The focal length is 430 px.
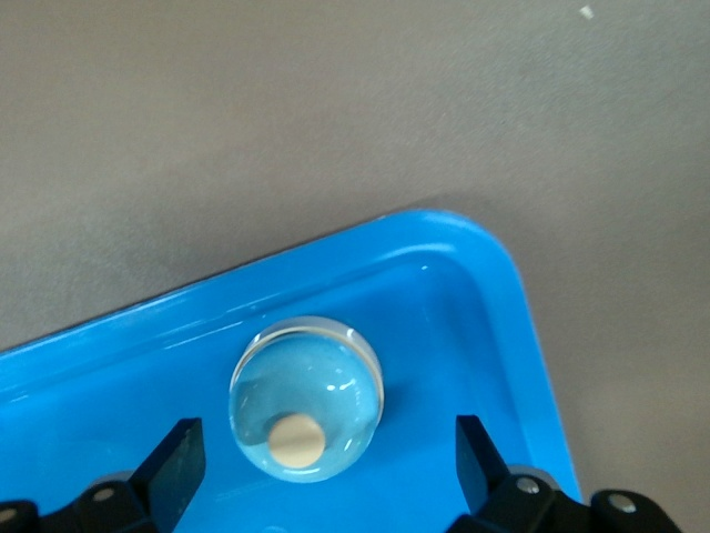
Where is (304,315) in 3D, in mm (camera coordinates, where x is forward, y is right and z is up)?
(183, -23, -20)

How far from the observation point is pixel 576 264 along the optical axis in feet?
0.587

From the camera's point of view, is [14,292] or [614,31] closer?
[614,31]

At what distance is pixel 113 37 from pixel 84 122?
3.4 centimetres

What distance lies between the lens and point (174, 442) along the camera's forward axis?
0.428 feet

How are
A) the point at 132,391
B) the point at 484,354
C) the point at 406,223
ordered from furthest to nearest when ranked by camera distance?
the point at 132,391
the point at 484,354
the point at 406,223

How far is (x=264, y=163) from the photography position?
0.171 m

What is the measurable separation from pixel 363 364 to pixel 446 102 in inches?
4.20

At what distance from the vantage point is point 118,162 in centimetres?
17.1

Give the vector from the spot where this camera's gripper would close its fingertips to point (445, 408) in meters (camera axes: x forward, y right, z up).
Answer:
(0.026, 0.050, -0.002)

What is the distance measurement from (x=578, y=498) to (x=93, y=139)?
0.238 m

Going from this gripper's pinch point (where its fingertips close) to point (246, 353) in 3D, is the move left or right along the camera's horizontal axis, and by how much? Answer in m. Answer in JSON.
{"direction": "left", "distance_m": 0.035}

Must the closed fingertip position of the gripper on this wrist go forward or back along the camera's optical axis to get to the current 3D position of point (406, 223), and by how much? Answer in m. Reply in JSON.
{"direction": "back", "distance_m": 0.019}

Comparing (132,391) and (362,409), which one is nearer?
(362,409)

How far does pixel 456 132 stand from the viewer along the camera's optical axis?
16.8 centimetres

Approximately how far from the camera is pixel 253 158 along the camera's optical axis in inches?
6.72

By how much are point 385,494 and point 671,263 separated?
162 mm

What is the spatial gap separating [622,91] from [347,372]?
0.495 ft

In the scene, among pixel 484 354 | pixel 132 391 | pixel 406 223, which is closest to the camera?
pixel 406 223

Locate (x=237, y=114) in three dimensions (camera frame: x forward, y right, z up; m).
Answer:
(0.167, -0.047, 0.060)

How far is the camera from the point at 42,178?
0.173 m

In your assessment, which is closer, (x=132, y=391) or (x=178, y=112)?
(x=178, y=112)

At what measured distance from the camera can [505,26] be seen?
16.0 centimetres

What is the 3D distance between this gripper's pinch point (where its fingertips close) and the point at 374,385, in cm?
2.3

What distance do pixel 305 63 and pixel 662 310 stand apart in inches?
7.09

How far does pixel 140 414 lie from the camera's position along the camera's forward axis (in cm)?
19.3

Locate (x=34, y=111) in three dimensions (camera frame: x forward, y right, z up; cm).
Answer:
(16.7, -12.7, 6.2)
